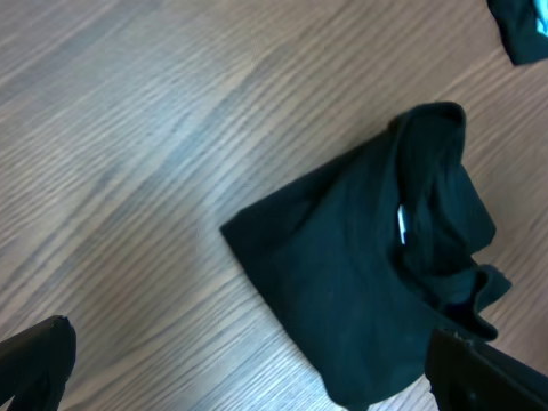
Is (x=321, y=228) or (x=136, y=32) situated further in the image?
(x=136, y=32)

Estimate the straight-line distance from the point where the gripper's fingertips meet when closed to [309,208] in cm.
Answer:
18.0

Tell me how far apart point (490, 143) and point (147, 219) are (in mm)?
331

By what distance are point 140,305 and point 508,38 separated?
0.42 meters

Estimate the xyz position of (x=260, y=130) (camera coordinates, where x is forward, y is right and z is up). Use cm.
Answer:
(31.2, -1.2, 6.3)

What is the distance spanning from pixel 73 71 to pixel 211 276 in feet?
0.63

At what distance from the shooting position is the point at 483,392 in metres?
0.08

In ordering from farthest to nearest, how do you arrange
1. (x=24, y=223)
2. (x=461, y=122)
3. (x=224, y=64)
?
(x=224, y=64), (x=24, y=223), (x=461, y=122)

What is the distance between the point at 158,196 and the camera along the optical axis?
0.29 metres

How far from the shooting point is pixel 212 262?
30.4cm

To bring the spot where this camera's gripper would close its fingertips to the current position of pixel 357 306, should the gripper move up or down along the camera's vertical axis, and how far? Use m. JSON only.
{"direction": "down", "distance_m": 0.037}

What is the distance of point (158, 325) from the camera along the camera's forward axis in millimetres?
293

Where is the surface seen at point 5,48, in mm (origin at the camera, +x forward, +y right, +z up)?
(259, -198, 115)

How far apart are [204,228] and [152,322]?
86mm

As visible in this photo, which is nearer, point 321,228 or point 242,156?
point 321,228

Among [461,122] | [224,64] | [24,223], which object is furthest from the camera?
[224,64]

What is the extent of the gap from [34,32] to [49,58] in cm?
2.1

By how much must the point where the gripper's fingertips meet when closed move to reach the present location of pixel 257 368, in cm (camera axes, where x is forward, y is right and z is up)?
(22.1, -0.8, -10.5)

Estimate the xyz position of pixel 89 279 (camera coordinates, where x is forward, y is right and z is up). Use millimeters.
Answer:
(278, -143, -57)

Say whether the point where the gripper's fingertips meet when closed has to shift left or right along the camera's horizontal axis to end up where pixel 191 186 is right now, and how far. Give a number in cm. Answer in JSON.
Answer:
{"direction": "left", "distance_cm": 6.1}

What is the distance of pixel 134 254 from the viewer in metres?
0.29

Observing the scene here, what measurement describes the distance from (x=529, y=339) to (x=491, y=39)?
30.5cm

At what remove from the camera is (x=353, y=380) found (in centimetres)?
26.8

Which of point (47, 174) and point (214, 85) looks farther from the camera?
point (214, 85)

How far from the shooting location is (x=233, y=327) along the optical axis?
310 millimetres

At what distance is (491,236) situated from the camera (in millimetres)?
341

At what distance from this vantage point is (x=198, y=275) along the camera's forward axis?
0.987 feet
